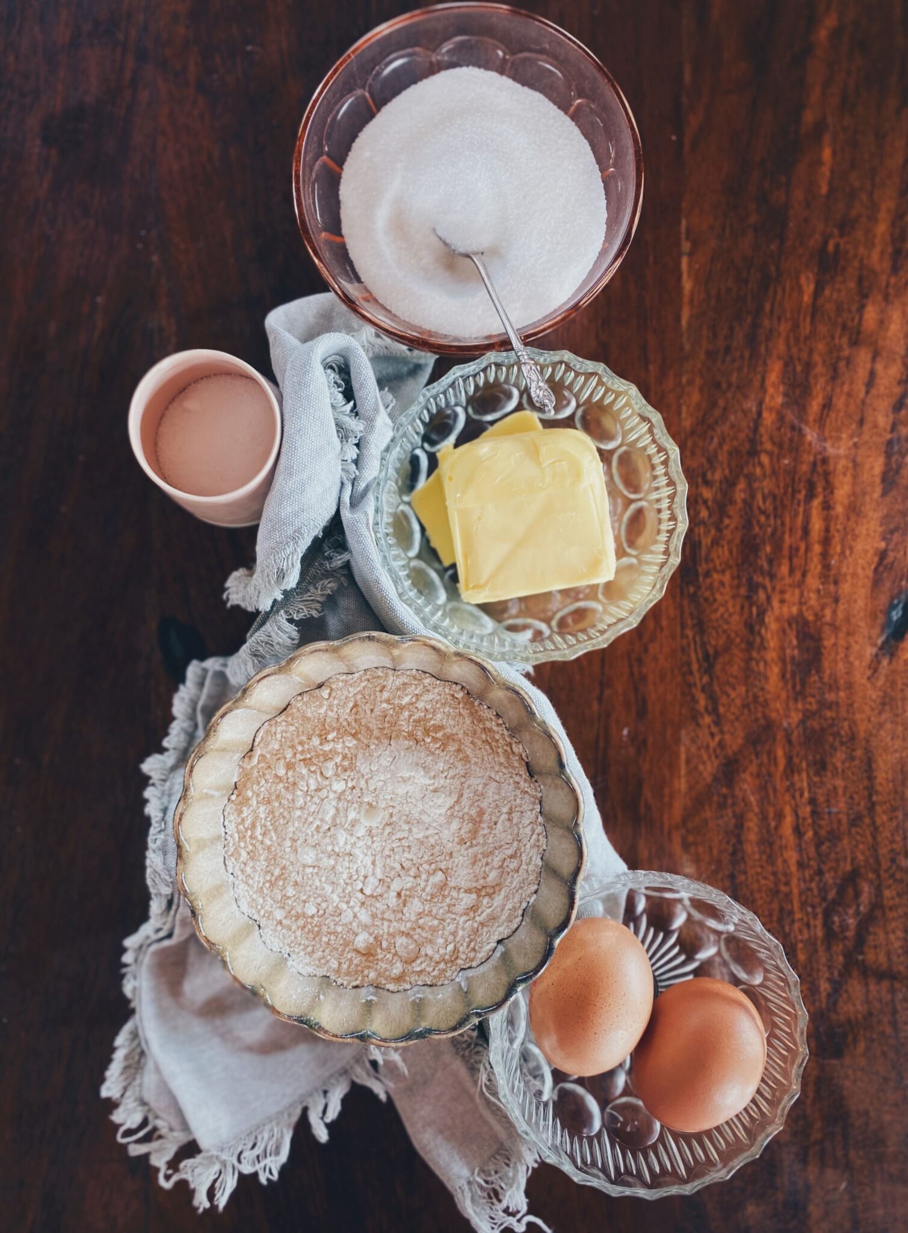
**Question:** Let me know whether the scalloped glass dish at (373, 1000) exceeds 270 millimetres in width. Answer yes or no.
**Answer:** No.

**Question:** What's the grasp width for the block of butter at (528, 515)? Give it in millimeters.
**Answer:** 69 millimetres.

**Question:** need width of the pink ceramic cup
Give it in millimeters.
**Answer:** 58 millimetres.

